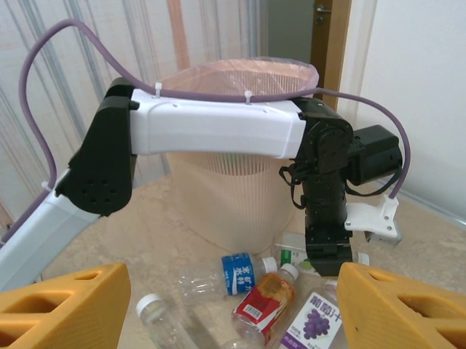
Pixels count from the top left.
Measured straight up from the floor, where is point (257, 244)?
Its height is 2.9cm.

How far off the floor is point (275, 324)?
It's 4.2cm up.

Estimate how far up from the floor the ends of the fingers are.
The tips are 35.9cm up.

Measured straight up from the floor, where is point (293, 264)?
It's 2.4cm up.

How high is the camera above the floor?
The camera is at 43.9cm.

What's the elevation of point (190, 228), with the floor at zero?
Its height is 0.0cm.

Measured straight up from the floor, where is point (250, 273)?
Its height is 5.4cm.

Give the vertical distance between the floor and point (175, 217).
It's 0.0cm up.

